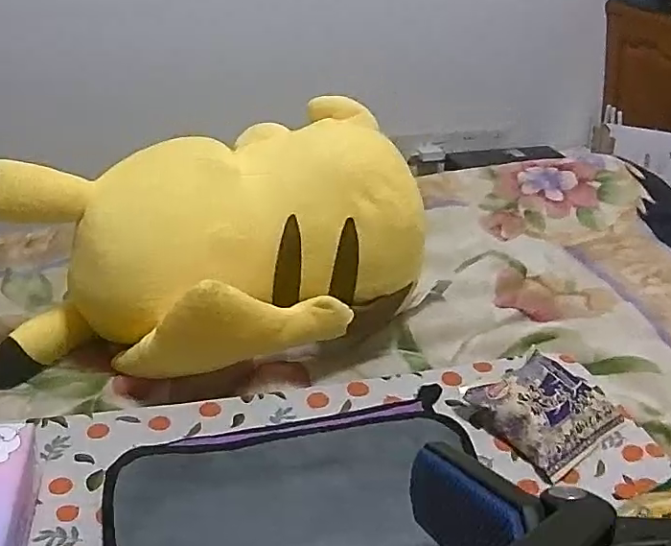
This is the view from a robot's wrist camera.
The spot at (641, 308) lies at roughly 3 ft from the camera.
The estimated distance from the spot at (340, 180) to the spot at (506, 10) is 4 ft.
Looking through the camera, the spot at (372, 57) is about 6 ft away.
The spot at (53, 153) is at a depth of 5 ft.
